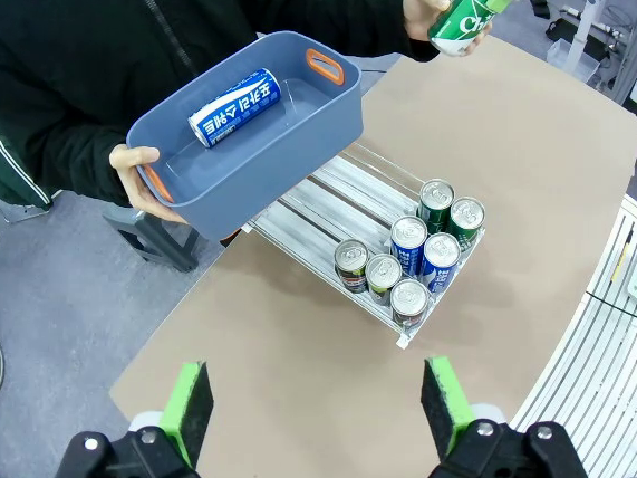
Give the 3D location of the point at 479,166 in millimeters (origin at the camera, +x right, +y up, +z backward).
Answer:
(313, 140, -731)

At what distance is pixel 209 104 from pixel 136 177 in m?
0.141

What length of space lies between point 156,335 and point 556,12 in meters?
2.962

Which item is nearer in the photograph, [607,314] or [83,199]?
[607,314]

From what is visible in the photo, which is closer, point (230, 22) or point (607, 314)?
point (230, 22)

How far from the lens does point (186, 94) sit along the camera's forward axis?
1.663 feet

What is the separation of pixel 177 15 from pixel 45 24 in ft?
0.704

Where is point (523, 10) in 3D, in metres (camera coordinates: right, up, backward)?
(1.375, 1.530, -2.134)

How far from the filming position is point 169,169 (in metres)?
0.545

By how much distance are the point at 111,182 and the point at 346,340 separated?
44.2cm

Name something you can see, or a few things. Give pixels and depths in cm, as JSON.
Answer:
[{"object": "blue can", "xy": [234, 107], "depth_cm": 52.4}]

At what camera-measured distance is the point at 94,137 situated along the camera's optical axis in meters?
0.522

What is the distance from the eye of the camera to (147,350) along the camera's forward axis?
699 mm

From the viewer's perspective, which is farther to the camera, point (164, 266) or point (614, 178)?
point (164, 266)

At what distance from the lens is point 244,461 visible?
0.596 meters

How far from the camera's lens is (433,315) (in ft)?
2.108

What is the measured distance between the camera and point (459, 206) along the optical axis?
0.557 m

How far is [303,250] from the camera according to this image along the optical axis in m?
0.720
